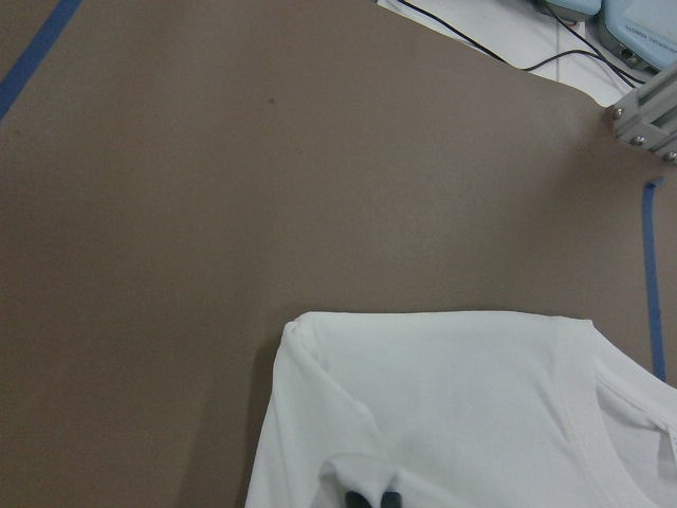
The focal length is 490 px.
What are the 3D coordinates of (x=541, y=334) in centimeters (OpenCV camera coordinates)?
(11.1, 4.3, 27.1)

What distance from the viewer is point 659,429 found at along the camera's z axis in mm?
273

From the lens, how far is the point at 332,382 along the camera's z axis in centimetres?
21.6

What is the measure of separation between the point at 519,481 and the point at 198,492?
150 mm

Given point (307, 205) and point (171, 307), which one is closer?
point (171, 307)

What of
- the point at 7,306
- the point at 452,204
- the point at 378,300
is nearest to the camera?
the point at 7,306

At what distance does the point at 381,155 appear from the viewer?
29.8cm

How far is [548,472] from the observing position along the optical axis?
0.24m

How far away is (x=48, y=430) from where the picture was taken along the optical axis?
0.632 feet

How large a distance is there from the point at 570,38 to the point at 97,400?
0.63 meters

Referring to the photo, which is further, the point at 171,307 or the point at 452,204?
the point at 452,204

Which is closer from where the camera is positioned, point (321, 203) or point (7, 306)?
point (7, 306)

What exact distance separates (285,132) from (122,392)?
0.16 meters

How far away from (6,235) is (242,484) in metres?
0.15

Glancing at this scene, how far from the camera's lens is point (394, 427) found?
0.23 m

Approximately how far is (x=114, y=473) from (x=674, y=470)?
0.29 m

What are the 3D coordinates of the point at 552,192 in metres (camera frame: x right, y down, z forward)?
(0.145, -0.044, 0.333)

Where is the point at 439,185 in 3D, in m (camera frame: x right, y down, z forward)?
(0.062, -0.044, 0.303)

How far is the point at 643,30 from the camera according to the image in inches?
23.79

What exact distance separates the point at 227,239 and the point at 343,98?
12.1 centimetres

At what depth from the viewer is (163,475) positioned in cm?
19.9

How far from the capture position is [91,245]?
0.737 feet

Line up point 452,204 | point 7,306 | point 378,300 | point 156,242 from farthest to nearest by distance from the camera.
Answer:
point 452,204 > point 378,300 > point 156,242 > point 7,306
